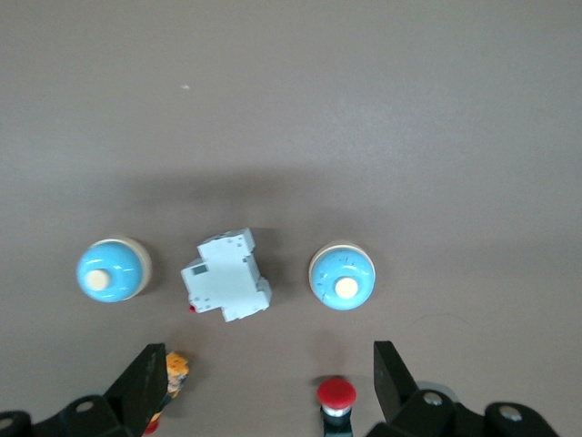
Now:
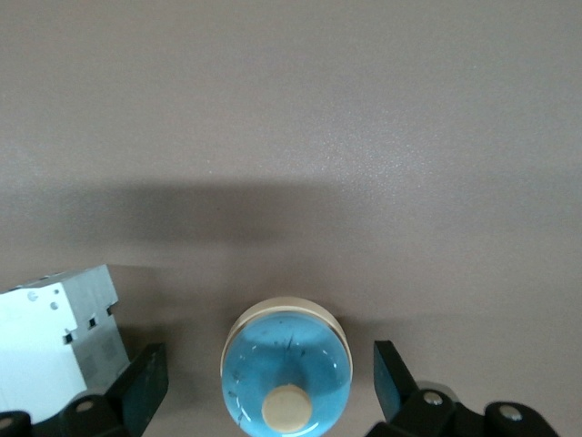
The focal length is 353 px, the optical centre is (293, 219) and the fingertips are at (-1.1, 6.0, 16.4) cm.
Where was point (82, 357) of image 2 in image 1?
[250, 269]
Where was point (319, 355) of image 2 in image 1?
[360, 267]
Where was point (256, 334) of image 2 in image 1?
[330, 257]
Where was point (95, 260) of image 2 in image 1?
[242, 224]
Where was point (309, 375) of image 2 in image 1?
[356, 275]
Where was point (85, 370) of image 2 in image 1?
[251, 275]
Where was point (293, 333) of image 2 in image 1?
[347, 256]
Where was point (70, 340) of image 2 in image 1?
[245, 261]
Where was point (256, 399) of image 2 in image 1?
[332, 285]
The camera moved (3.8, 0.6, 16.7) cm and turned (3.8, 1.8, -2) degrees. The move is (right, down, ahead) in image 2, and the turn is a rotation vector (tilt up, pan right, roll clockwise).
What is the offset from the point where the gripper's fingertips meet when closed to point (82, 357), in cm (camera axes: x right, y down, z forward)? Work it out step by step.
In image 1: (250, 269)
Lens distortion: small
Corrected for the turn = (250, 269) rotated by (-3.8, -1.8, 2) degrees = (236, 292)
Parallax in x = 236 − 82 = 154 px
Pixels from centre = 236 − 293 = -57 px
Depth = (focal length × move right − pixels from centre × move ahead) / parallax = (353 × 3.8 − (-57) × 16.7) / 154 = (1341.4 − (-951.9)) / 154 = 2293.3 / 154 = 14.9 cm
Right of the camera = (x − centre x) × depth / focal length = (82 − 293) × 14.9 / 353 = -8.9 cm
Down from the camera = (y − centre y) × depth / focal length = (357 − 219) × 14.9 / 353 = 5.8 cm
Offset = (right, down, depth) − fingertips = (-8.9, 5.8, 14.9) − (-1.1, 6.0, 16.4) = (-7.8, -0.2, -1.5) cm
Between the fingers? no
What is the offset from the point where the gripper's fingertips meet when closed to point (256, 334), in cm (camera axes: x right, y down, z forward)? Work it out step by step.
In image 1: (330, 257)
Lens distortion: small
Corrected for the turn = (330, 257) rotated by (-3.8, -1.8, 2) degrees = (317, 282)
Parallax in x = 317 − 256 = 61 px
Pixels from centre = 317 − 293 = 24 px
Depth = (focal length × move right − pixels from centre × move ahead) / parallax = (353 × 3.8 − 24 × 16.7) / 61 = (1341.4 − 400.8) / 61 = 940.6 / 61 = 15.4 cm
Right of the camera = (x − centre x) × depth / focal length = (256 − 293) × 15.4 / 353 = -1.6 cm
Down from the camera = (y − centre y) × depth / focal length = (334 − 219) × 15.4 / 353 = 5.0 cm
Offset = (right, down, depth) − fingertips = (-1.6, 5.0, 15.4) − (-1.1, 6.0, 16.4) = (-0.5, -1.0, -1.0) cm
Between the fingers? maybe
